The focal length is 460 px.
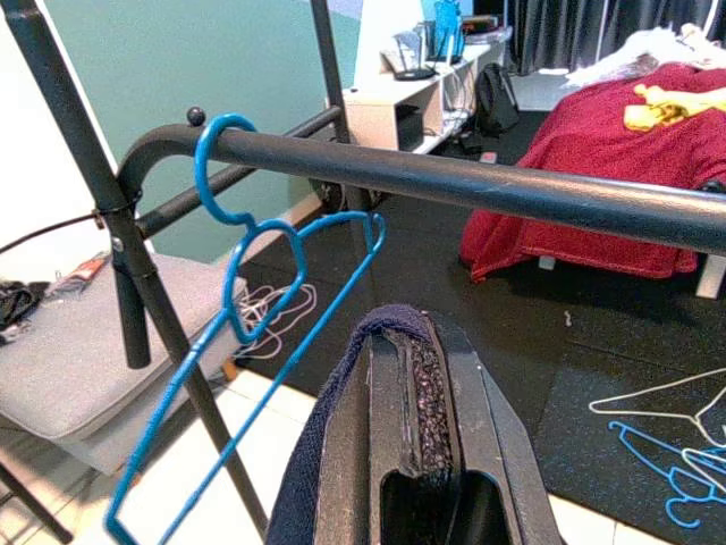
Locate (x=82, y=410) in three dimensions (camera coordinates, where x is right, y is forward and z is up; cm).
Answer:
(-52.0, 84.8, -26.6)

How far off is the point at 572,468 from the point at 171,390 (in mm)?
968

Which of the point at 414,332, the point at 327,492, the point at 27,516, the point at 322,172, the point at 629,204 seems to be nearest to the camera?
the point at 327,492

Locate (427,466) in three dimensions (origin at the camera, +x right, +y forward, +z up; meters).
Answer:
(0.009, 0.067, -0.029)

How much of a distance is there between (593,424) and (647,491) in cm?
16.3

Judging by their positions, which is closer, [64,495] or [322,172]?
[322,172]

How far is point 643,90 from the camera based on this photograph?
1.320 m

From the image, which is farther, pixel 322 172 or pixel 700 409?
pixel 700 409

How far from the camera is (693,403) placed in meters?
1.056

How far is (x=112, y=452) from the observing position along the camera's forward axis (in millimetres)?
942

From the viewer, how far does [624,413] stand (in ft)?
3.467

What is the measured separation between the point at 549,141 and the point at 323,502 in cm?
138.7

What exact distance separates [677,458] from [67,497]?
1354mm

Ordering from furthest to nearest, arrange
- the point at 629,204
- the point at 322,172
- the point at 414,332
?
the point at 322,172 > the point at 629,204 > the point at 414,332

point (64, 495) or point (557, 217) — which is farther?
point (64, 495)

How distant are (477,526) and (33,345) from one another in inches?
46.35

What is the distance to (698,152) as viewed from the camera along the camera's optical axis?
3.565 feet

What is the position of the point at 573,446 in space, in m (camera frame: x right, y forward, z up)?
(0.463, 1.008, -0.395)

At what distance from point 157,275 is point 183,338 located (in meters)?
0.066

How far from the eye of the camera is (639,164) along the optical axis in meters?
1.157

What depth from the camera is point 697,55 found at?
1.399 meters

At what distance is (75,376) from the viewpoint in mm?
892

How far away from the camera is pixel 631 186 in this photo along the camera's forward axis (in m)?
0.154
